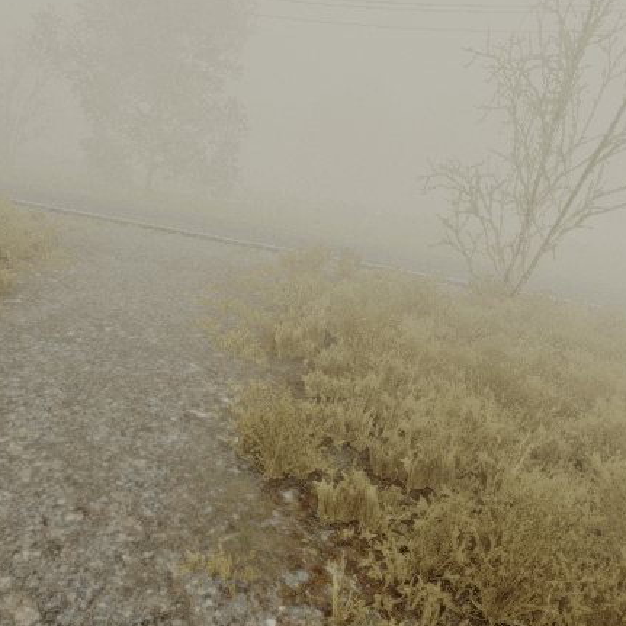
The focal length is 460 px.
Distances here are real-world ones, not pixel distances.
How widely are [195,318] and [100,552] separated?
4454 mm

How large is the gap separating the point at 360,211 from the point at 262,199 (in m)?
7.90

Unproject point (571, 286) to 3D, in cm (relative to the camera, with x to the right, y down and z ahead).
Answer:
(786, -77, 1511)

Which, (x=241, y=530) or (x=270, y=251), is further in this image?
(x=270, y=251)

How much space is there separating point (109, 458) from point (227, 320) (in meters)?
3.80

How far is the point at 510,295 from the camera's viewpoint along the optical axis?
9.78 m

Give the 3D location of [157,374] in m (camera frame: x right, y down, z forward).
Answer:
(-1.58, 0.62, 4.54)

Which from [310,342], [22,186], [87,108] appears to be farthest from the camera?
[87,108]

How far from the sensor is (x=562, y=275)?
21.1m

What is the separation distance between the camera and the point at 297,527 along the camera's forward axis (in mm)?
2810

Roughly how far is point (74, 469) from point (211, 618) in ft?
4.61

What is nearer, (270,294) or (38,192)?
(270,294)

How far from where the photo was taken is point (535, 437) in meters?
3.98

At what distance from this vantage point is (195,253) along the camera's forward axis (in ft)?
35.9

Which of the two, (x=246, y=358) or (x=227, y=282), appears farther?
(x=227, y=282)

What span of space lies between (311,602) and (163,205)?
2233 centimetres

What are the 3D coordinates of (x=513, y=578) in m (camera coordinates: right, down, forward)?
(0.98, 1.33, 2.36)

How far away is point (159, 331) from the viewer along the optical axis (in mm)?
5751

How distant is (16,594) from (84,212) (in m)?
13.8

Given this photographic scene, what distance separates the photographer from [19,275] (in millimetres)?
7116

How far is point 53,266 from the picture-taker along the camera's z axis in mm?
7846

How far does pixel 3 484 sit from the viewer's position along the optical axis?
2628 mm

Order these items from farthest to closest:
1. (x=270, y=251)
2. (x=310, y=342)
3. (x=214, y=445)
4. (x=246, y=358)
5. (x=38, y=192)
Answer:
(x=38, y=192)
(x=270, y=251)
(x=310, y=342)
(x=246, y=358)
(x=214, y=445)
